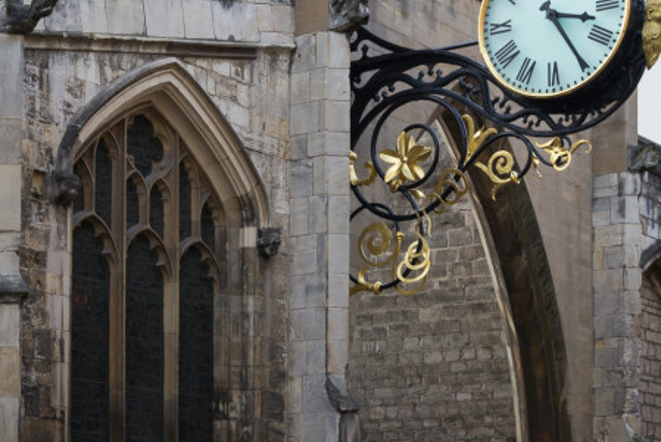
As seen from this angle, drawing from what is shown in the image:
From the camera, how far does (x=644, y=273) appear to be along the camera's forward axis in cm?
2297

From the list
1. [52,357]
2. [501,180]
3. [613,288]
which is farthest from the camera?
[613,288]

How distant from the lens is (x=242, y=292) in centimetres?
1635

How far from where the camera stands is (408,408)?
919 inches

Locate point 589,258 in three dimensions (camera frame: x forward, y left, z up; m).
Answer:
(22.63, -3.02, -0.44)

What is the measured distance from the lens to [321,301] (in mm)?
16331

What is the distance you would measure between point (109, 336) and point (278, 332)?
1.66 metres

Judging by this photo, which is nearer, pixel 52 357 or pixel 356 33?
pixel 52 357

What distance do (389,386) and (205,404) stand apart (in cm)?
756

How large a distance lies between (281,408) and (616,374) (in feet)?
22.2

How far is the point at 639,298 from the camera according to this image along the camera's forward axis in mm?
22577

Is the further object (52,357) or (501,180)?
(501,180)

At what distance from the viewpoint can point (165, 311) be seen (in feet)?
52.2

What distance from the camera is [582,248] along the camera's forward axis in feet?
73.6

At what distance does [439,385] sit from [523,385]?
136cm

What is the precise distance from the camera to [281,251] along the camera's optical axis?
16529mm

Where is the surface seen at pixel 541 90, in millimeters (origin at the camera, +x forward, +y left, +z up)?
(16123, -1757, 1093)

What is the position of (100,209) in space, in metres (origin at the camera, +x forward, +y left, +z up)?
(15.41, 1.87, 0.09)

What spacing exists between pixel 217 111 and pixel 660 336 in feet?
31.4

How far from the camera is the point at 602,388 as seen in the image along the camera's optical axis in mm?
22151

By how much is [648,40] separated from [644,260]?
24.4 ft

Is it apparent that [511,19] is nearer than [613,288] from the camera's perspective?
Yes

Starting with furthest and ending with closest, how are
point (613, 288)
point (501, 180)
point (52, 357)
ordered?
1. point (613, 288)
2. point (501, 180)
3. point (52, 357)
